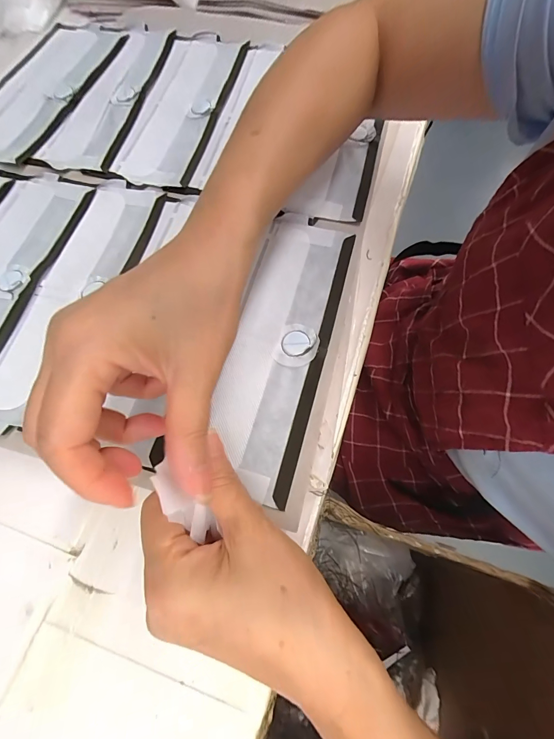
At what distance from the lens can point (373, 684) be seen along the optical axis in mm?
142

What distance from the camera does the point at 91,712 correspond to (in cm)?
20.1

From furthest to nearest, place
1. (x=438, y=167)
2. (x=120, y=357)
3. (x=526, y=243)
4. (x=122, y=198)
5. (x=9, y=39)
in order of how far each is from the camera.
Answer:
(x=438, y=167)
(x=9, y=39)
(x=122, y=198)
(x=526, y=243)
(x=120, y=357)

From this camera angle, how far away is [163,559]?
152 mm

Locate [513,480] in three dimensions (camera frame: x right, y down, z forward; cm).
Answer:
(16.4, 7.7, 22.9)

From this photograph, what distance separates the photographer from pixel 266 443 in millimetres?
229

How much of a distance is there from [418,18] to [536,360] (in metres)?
0.242

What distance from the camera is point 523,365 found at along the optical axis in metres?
0.222

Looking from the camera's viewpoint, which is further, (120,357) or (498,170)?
(498,170)

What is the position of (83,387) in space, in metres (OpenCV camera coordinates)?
(-0.074, 0.007, 0.129)

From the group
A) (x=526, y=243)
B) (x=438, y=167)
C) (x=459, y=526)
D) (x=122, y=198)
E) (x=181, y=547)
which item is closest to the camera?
(x=181, y=547)

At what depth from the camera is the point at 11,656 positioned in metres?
0.212

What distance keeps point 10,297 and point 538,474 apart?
1.350ft

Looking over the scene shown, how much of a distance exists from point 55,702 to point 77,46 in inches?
24.62

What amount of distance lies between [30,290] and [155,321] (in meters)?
0.211

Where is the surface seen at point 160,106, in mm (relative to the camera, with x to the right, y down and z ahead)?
(-125, -281, 365)

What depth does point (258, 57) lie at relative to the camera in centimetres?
39.8

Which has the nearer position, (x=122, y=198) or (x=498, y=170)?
(x=122, y=198)

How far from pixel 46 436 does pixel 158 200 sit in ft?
0.864

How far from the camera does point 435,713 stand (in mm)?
394

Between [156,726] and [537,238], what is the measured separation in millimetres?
375

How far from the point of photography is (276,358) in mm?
255

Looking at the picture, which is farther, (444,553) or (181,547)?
(444,553)
